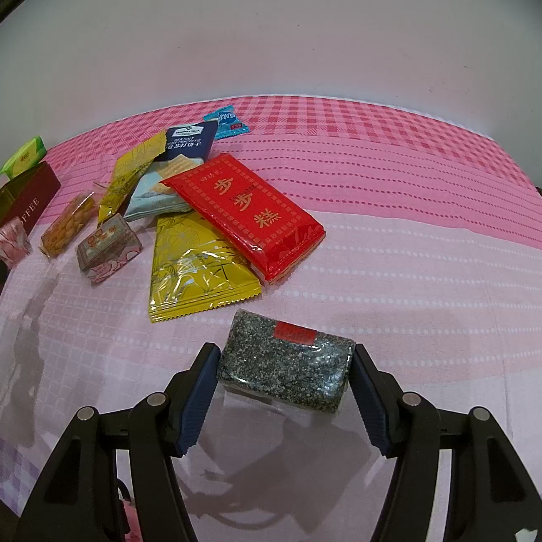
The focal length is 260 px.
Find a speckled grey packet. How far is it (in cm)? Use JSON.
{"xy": [285, 362], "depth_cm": 10.7}
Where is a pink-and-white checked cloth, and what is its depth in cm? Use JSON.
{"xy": [445, 264], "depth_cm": 16.7}
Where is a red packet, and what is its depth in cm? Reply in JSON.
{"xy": [264, 224], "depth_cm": 15.5}
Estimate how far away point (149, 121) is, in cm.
33.6
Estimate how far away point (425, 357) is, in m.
0.13
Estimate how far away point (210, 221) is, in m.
0.15
